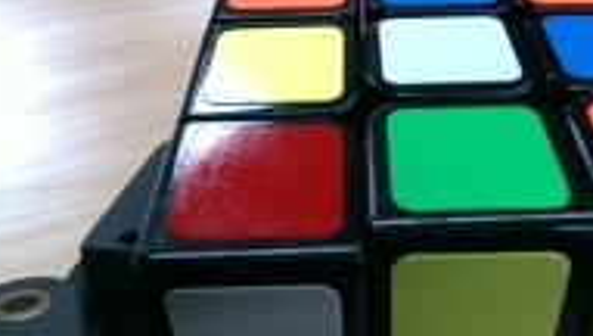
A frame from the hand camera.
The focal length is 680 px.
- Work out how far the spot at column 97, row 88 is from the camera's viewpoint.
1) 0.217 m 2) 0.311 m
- 2
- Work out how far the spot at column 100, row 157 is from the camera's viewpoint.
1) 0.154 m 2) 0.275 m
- 2
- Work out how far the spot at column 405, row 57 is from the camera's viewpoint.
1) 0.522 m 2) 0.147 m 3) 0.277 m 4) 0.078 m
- 4
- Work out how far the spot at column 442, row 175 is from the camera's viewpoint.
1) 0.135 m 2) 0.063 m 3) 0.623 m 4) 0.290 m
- 2
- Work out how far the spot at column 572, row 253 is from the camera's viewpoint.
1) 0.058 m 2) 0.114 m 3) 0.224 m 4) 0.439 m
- 1
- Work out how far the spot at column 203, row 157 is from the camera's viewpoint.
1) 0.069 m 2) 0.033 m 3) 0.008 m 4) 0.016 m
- 1
